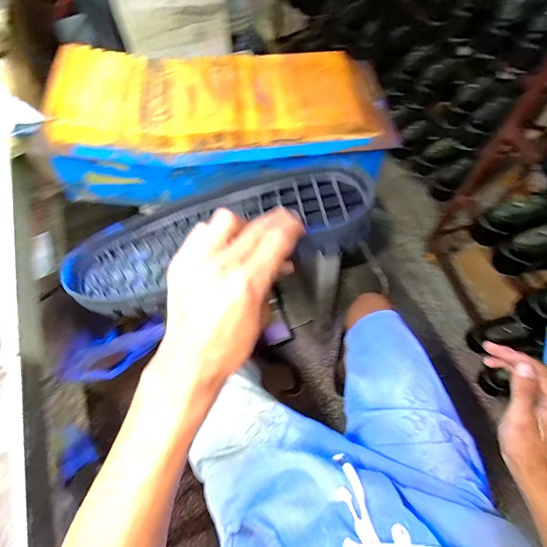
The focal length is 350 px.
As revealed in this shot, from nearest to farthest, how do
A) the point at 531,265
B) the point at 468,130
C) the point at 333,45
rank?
the point at 531,265 < the point at 468,130 < the point at 333,45

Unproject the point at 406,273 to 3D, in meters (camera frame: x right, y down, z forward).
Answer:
(0.452, 0.001, 1.205)

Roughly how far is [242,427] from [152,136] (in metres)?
0.402

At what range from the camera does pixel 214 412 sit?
1.802ft

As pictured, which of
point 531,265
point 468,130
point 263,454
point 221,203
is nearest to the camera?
point 221,203

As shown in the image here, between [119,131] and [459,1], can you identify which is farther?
[459,1]

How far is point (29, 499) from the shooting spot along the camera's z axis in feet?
1.070

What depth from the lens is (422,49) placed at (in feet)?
3.344

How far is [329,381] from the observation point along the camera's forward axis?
105.7 cm

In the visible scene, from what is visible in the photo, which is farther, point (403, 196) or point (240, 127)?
point (403, 196)

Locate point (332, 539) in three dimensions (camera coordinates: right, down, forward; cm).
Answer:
(6.6, 30.0, 39.8)

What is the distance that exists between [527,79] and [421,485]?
94.6 centimetres

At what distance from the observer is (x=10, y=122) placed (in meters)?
0.545

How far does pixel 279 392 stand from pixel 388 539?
2.098 feet

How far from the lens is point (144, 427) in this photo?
0.859 ft

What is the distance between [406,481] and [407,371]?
5.96 inches

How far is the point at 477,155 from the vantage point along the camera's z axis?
1.008 m

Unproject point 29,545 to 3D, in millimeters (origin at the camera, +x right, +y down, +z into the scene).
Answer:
(-214, 238, 309)

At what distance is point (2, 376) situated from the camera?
375 millimetres

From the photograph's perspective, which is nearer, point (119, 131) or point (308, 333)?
point (119, 131)

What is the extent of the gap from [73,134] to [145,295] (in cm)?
20.5

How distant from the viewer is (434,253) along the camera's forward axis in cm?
115.2

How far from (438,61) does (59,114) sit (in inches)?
41.36
